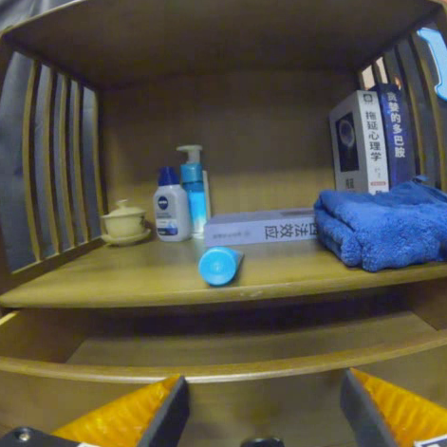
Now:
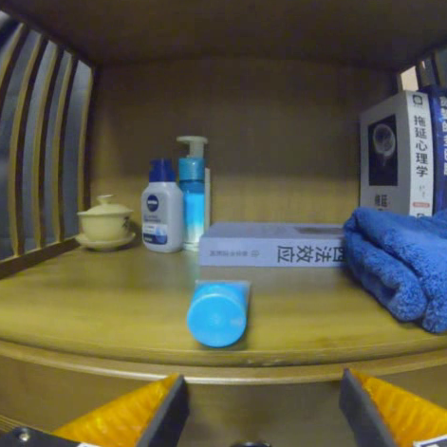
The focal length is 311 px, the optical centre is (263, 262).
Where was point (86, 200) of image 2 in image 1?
[105, 205]
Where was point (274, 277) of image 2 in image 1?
[263, 249]
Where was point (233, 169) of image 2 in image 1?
[227, 169]
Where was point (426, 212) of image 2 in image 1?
[383, 188]
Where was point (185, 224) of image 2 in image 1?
[191, 217]
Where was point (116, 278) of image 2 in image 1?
[137, 263]
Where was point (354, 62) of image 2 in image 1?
[319, 66]
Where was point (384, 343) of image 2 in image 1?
[332, 278]
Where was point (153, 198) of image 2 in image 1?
[163, 199]
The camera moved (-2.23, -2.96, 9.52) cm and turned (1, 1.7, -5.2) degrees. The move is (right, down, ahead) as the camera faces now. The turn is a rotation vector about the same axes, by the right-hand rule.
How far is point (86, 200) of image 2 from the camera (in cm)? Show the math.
Same point in image 1: (105, 205)
Lens distortion: too large to triangulate
Estimated depth ~ 45.1 cm
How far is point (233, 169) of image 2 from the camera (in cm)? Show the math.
Same point in image 1: (227, 169)
Lens distortion: too large to triangulate
Estimated depth ~ 47.9 cm
